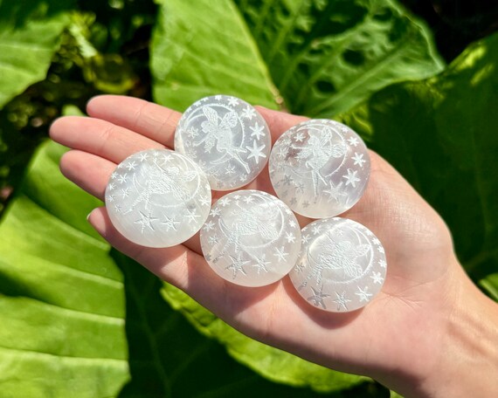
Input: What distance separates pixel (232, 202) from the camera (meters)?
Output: 0.369 m.
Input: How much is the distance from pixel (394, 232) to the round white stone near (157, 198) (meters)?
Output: 0.102 m.
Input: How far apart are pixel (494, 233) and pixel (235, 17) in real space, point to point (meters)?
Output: 0.161 m.
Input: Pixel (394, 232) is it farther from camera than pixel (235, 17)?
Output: No.
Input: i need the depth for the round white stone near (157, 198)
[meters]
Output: 0.362 m.
